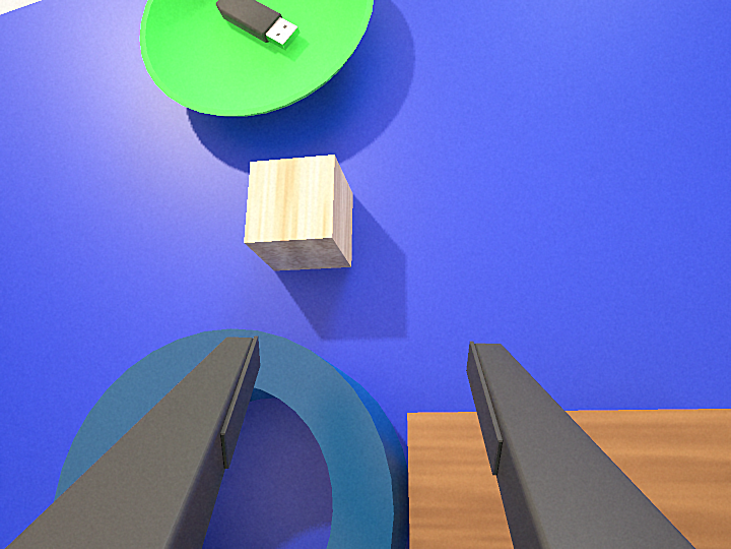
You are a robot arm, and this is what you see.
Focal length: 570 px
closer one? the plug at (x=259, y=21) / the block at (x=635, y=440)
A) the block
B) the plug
A) the block

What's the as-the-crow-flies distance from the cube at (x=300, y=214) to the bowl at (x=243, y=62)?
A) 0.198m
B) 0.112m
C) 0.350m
B) 0.112m

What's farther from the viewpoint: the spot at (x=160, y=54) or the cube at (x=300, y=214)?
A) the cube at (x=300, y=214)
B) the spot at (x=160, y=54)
B) the spot at (x=160, y=54)

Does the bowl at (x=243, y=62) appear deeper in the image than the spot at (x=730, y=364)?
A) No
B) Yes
B) Yes

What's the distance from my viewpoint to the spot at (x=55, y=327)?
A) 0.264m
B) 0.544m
A) 0.264m

